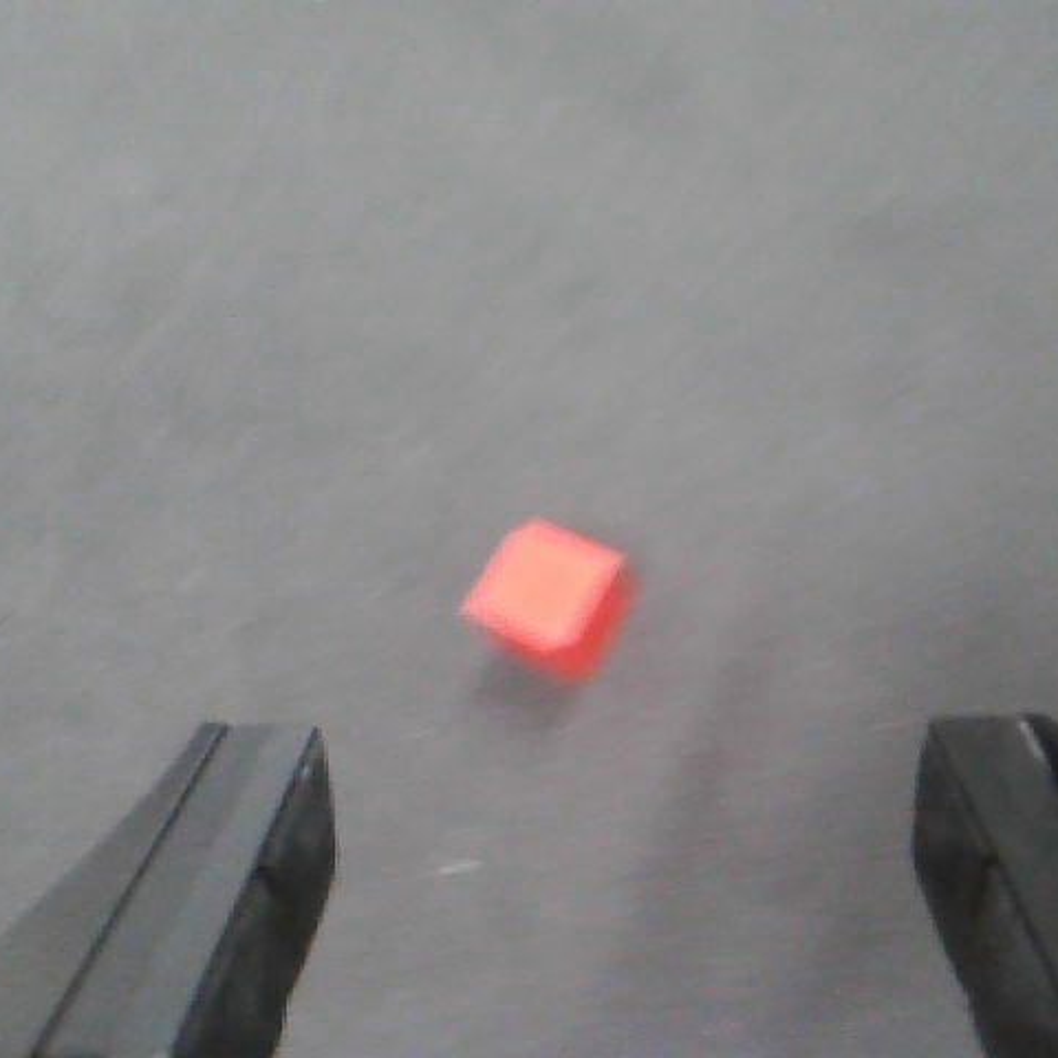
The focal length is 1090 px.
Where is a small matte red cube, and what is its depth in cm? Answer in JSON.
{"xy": [549, 596], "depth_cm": 33.8}
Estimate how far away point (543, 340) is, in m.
0.432
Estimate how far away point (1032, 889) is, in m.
0.091
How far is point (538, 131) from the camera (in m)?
0.492
